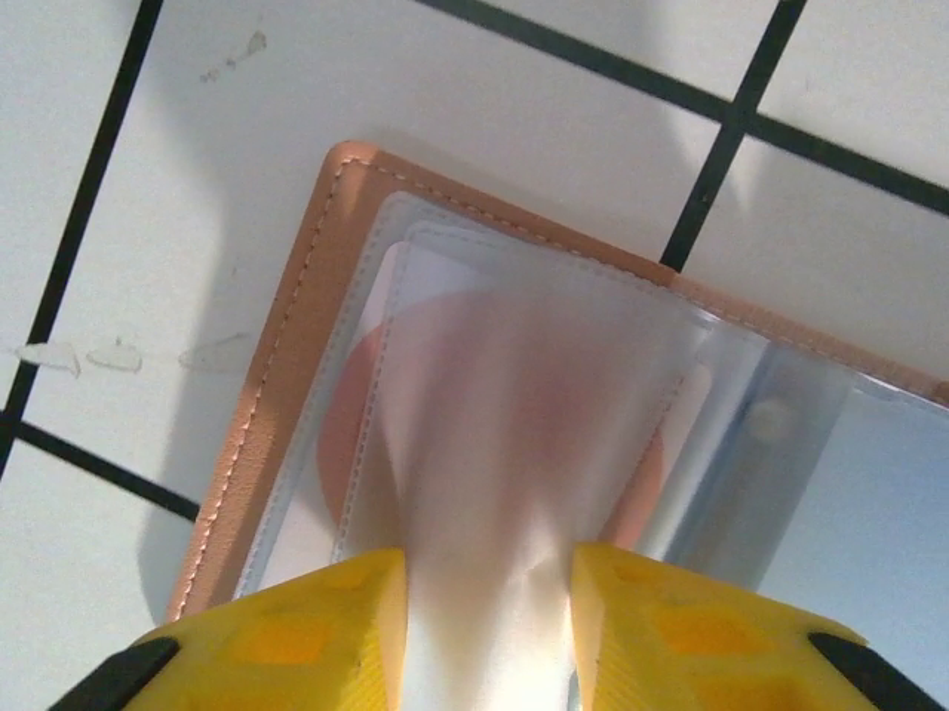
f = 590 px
Q1. Which direction, up or down in its own view, must the hand go to point right at the holder at pixel (282, 356)?
A1. Up

Q2. Looking at the image, does the holder at pixel (282, 356) sit to the right of the end effector? Return a boolean.
A2. False

Q3. What forward distance along the gripper's axis separates the fingertips from the red-circle card at pixel (430, 371), in millimeters? No need to be exact. Spell it out.
A3. Twenty-one millimetres

